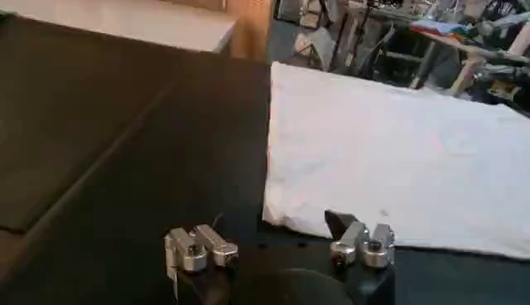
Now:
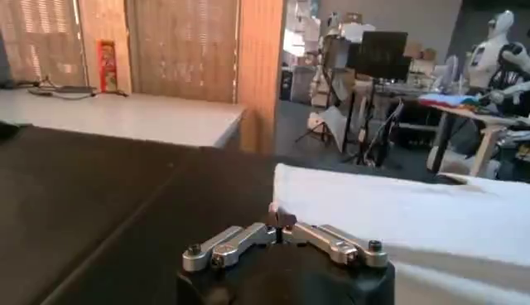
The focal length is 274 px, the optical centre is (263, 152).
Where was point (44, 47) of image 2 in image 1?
out of view
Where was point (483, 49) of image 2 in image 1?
out of view
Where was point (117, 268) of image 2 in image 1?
[149, 137]
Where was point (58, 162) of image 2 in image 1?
[61, 54]
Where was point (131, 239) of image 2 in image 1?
[154, 119]
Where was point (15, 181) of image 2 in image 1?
[27, 67]
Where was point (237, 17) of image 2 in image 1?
out of view
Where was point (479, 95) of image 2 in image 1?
[469, 25]
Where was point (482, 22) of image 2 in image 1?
out of view
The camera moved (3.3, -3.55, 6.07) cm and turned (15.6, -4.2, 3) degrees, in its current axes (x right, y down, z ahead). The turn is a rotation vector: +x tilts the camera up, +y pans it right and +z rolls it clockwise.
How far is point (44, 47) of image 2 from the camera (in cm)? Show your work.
Same point in image 1: out of view, so can't triangulate
Estimated depth: about 138.4 cm
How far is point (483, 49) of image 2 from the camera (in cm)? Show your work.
Same point in image 1: out of view, so can't triangulate
Estimated depth: about 255.9 cm
